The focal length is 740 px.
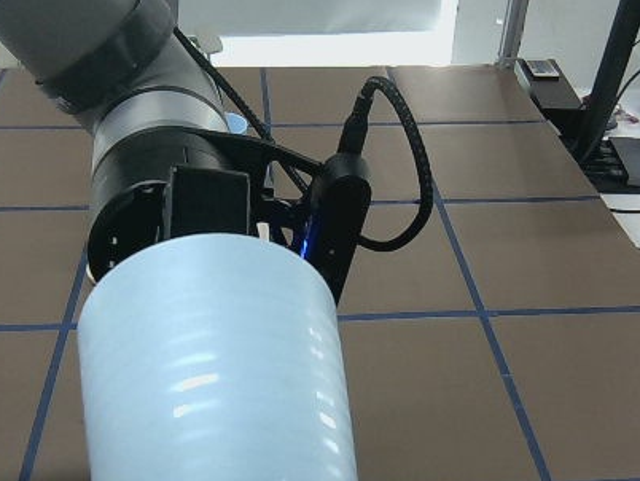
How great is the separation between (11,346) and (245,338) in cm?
70.6

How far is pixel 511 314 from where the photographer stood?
871 millimetres

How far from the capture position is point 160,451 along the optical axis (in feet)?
0.522

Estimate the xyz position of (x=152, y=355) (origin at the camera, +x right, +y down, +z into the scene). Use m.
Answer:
(-0.041, 0.028, 0.178)

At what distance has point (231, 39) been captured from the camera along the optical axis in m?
1.842

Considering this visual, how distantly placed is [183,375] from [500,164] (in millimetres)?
1045

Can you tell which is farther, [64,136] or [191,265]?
[64,136]

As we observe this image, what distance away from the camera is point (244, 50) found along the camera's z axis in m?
1.858

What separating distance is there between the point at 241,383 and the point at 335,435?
0.025 meters

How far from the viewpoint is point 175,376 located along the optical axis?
0.171 metres

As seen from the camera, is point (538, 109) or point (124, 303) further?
point (538, 109)

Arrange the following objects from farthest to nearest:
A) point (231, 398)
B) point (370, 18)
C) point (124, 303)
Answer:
point (370, 18)
point (124, 303)
point (231, 398)

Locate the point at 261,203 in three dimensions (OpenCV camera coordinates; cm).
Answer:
(-2.8, -1.8, 35.9)

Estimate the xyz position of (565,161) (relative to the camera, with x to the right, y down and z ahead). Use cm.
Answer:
(38.5, -12.3, 116.8)

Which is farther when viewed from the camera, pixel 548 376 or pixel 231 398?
pixel 548 376

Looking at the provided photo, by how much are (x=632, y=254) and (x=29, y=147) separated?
89.5cm

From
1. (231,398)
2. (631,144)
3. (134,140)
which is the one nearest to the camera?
(231,398)

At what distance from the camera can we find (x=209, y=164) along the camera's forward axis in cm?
32.4

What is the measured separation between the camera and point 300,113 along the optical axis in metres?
1.271

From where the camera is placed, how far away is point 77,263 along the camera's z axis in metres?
0.923

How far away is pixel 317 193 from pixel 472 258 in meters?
0.647

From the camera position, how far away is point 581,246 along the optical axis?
3.250 feet

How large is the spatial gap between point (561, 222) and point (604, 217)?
6.7 centimetres
